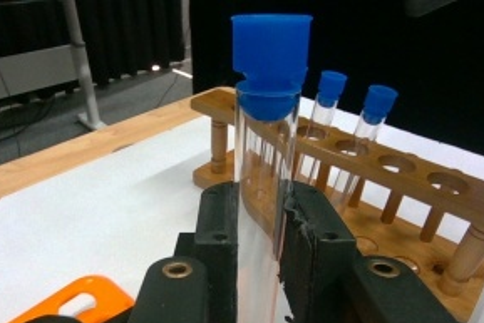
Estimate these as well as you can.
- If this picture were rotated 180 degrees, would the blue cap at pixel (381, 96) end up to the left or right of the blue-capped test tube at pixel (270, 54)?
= left
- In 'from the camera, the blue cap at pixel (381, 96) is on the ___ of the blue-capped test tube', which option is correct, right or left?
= right
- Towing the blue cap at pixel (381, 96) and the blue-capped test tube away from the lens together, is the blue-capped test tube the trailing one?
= yes
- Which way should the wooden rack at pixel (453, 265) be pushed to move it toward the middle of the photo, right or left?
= left
